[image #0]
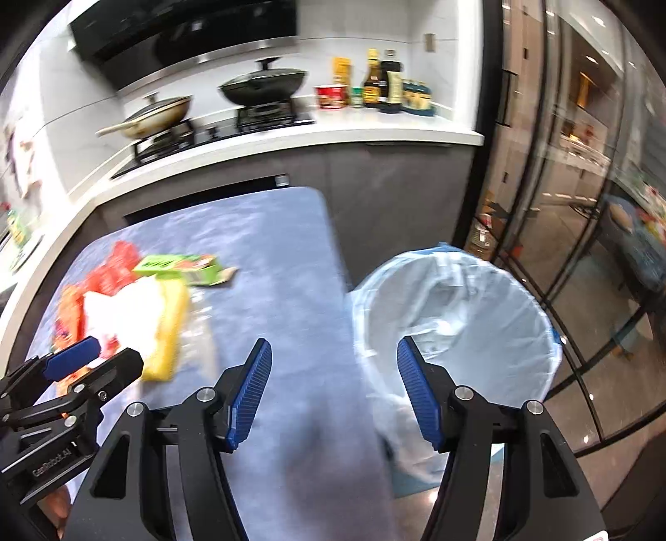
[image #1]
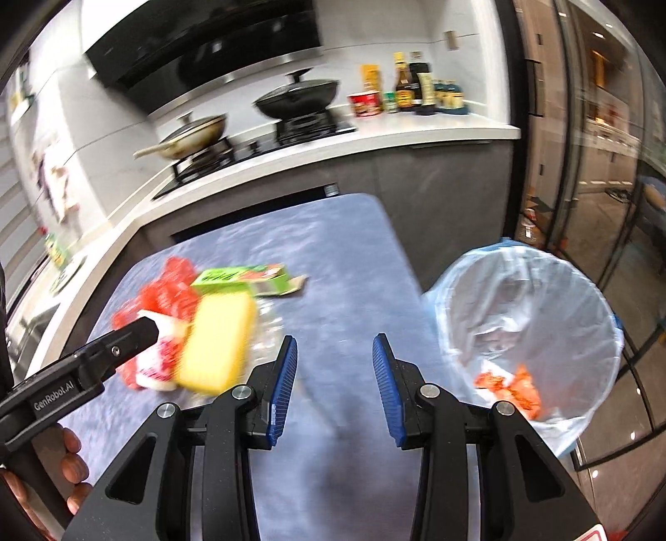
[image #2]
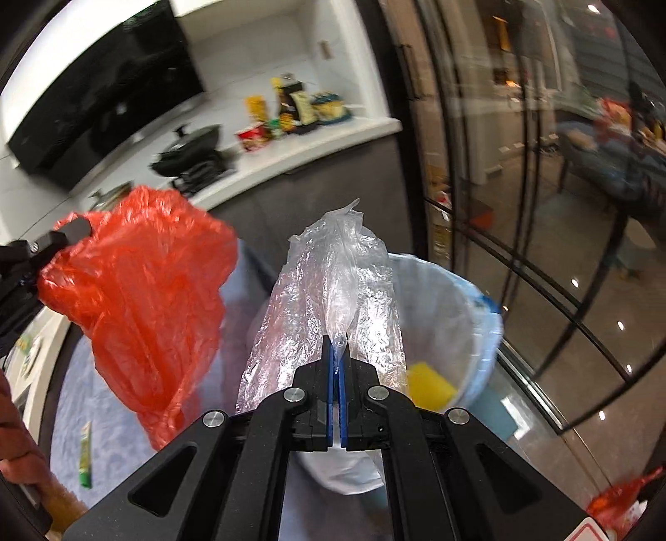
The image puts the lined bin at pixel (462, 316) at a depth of 26.1 centimeters.
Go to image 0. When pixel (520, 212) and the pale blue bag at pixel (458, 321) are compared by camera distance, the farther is pixel (520, 212).
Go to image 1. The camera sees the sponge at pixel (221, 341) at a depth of 24.7 centimeters.
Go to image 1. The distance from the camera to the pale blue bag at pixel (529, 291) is 30.5 centimeters.
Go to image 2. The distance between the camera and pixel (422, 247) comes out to 112.2 centimeters.
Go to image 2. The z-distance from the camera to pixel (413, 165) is 85.7 centimeters.
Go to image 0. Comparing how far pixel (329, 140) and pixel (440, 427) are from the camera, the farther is pixel (329, 140).
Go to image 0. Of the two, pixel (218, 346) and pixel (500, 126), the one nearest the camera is pixel (218, 346).
